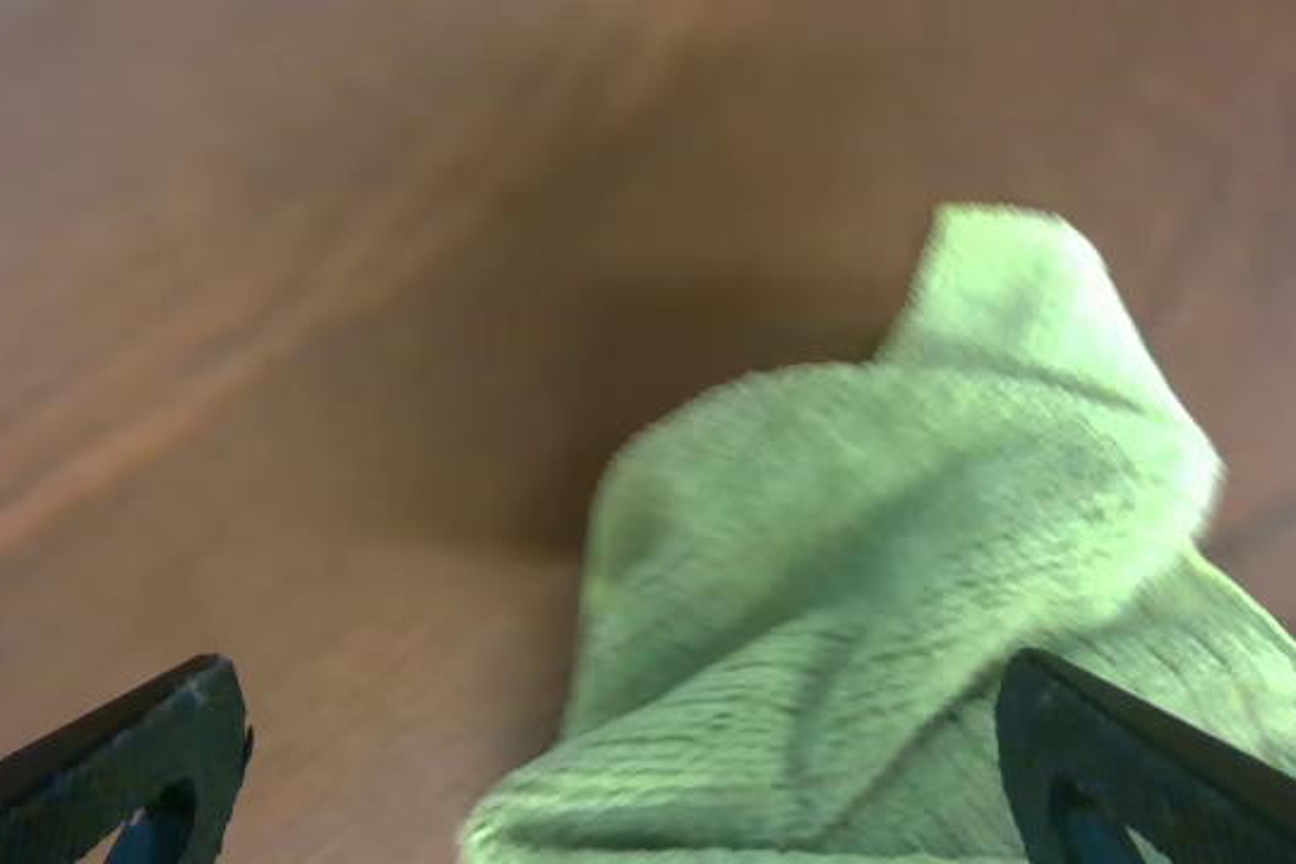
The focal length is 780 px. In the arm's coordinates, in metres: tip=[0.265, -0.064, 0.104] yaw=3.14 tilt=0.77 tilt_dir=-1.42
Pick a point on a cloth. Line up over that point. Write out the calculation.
Cloth: pixel (891, 517)
Spot straight below the gripper: (657, 708)
Gap right in the picture ≈ 0.053 m
Gap up in the picture ≈ 0.041 m
Picture right, in the arm's axes = (cos(yaw), sin(yaw)) = (cos(3.14), sin(3.14)) = (-1.000, 0.002)
Picture up, in the arm's axes = (-sin(yaw), cos(yaw)) = (-0.002, -1.000)
Move = gap right · picture right + gap up · picture up = 0.053 · (-1.000, 0.002) + 0.041 · (-0.002, -1.000) = (-0.053, -0.041) m
New position = tip + move = (0.265, -0.064) + (-0.053, -0.041) = (0.212, -0.105) m
Distance to move = √((-0.053)² + (-0.041)²) = 0.067 m
Already lined up (within 0.02 m)? 0.067 ≥ 0.02, so no
